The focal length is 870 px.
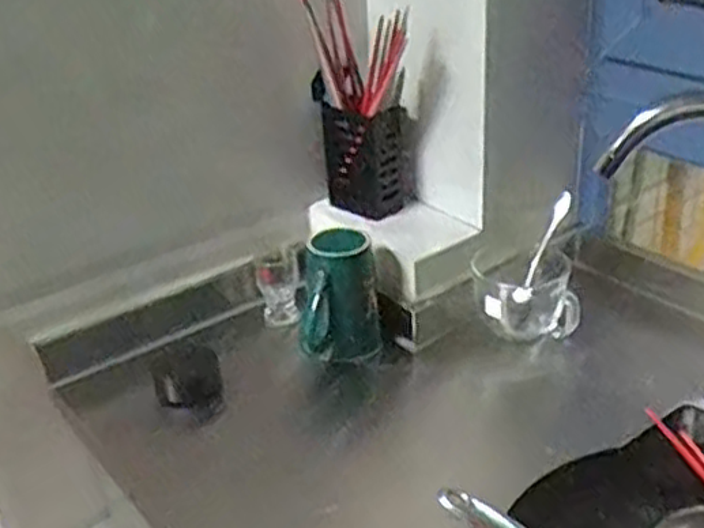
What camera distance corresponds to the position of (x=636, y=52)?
92.1 cm

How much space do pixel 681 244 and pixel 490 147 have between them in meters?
0.357

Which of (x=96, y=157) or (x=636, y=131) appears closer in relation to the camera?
(x=636, y=131)

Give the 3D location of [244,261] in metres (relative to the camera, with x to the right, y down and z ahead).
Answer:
(-0.125, -0.002, 1.019)

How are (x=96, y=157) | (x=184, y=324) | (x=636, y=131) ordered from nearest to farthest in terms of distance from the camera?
(x=636, y=131) < (x=96, y=157) < (x=184, y=324)

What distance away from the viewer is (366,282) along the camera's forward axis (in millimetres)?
900

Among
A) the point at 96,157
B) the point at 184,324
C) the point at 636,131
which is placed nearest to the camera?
the point at 636,131

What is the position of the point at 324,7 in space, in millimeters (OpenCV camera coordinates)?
(-30, -288, 975)

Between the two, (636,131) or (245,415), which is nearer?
(636,131)

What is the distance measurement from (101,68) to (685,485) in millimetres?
621

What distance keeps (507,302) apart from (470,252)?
0.229 feet

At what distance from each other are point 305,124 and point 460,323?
0.307 metres

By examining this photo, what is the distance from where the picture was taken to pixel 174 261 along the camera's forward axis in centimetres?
97.5

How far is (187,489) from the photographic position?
97.7cm

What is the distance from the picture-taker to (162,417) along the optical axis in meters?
0.964

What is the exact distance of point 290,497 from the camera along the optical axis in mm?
988

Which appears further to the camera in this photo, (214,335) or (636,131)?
(214,335)

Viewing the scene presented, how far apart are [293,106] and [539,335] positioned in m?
0.382

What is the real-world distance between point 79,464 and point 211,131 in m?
0.384

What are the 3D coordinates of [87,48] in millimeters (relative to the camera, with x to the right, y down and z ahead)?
(-223, -182, 742)

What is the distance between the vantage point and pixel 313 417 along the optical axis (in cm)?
96.5

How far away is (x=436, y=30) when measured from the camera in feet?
3.034

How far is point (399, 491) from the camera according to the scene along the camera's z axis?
0.980 m
